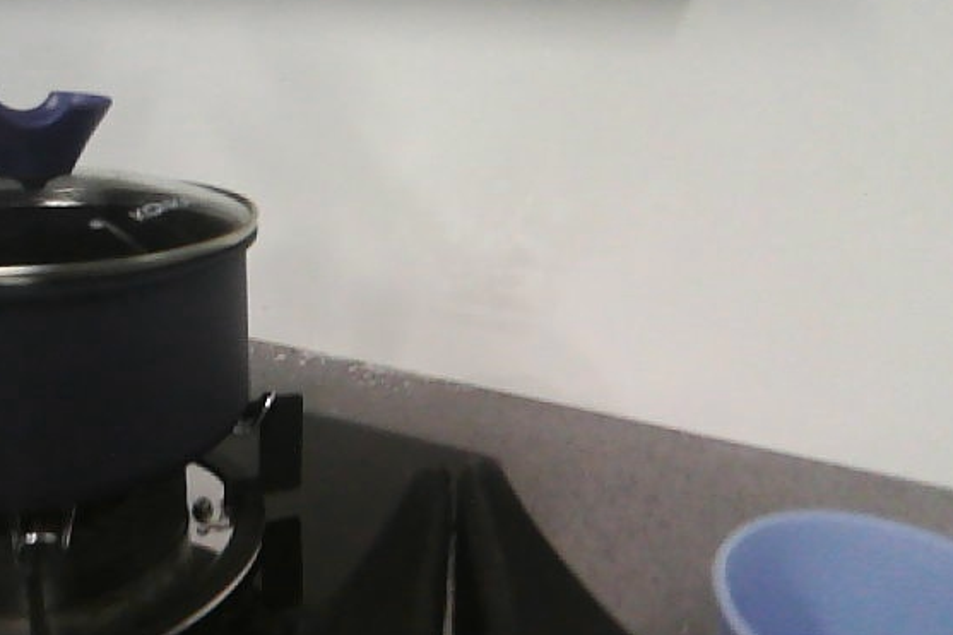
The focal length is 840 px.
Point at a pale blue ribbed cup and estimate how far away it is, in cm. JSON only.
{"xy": [861, 620], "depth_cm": 23.4}
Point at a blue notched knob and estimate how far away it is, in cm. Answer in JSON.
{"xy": [33, 146], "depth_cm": 32.6}
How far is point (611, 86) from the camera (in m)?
0.504
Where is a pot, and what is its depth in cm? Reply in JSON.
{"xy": [77, 300], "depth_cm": 27.8}
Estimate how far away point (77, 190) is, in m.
0.344
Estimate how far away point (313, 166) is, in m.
0.598
